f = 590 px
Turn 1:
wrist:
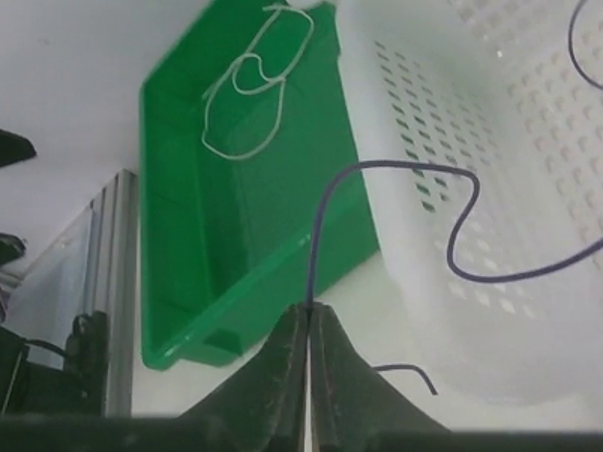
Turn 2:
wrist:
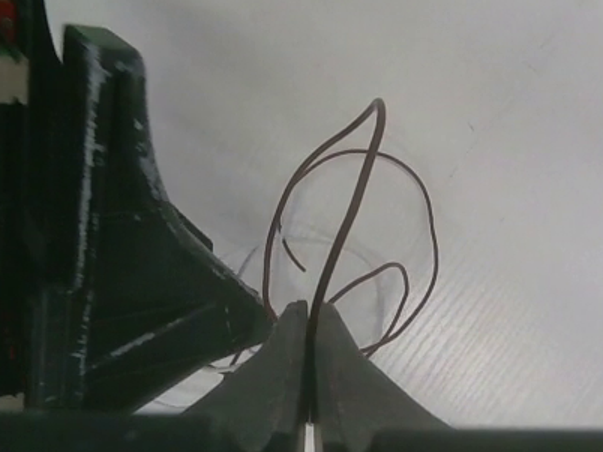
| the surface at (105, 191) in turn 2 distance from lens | 5.3 inches |
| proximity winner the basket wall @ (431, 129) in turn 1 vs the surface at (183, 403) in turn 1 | The basket wall @ (431, 129) in turn 1 |
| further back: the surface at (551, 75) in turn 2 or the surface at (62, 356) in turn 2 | The surface at (551, 75) in turn 2 |
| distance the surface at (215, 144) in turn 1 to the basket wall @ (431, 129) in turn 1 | 13.9 inches |
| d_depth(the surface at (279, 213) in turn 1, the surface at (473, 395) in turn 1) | 11.6 inches |
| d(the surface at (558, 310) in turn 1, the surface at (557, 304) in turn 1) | 0.1 inches |
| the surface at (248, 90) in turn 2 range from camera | 12.5 inches |
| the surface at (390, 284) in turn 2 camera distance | 12.0 inches |
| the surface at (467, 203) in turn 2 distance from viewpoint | 12.1 inches |
